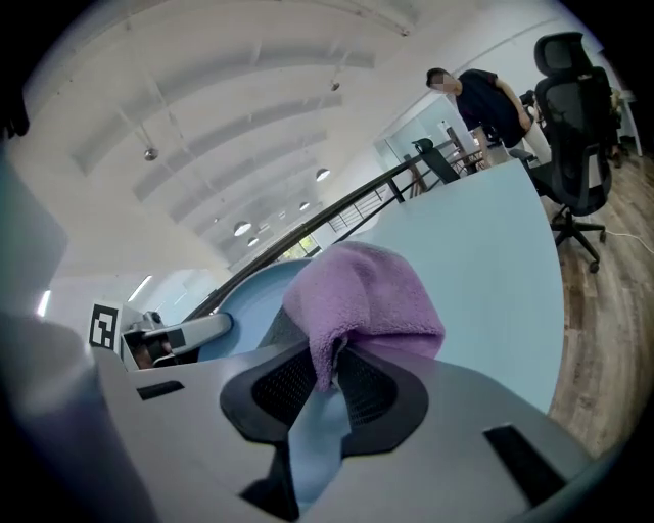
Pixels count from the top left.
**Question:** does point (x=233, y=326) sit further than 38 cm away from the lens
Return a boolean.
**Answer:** False

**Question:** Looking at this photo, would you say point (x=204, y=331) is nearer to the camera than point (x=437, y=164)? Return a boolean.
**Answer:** True

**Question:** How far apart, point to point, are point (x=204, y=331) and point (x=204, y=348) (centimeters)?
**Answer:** 3.1

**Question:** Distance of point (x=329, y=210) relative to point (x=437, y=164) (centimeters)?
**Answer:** 120.0

